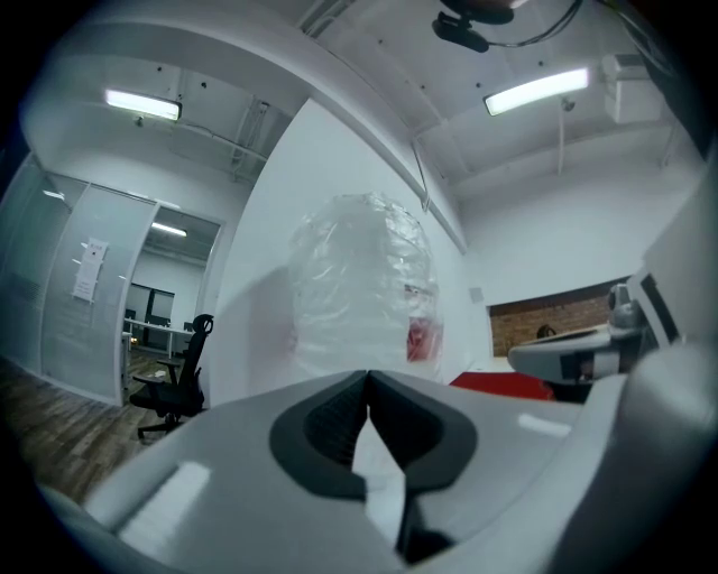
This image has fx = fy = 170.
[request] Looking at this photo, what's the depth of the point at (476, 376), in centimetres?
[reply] Depth: 105.4 cm.
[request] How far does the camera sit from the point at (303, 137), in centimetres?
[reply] About 47.4 cm.
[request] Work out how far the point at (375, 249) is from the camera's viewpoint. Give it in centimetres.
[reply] Somewhere near 21.7 cm.
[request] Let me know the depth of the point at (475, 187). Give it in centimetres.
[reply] That's 203.8 cm.
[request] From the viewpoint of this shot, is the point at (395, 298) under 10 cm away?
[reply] No.
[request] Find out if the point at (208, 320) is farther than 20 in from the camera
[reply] Yes.
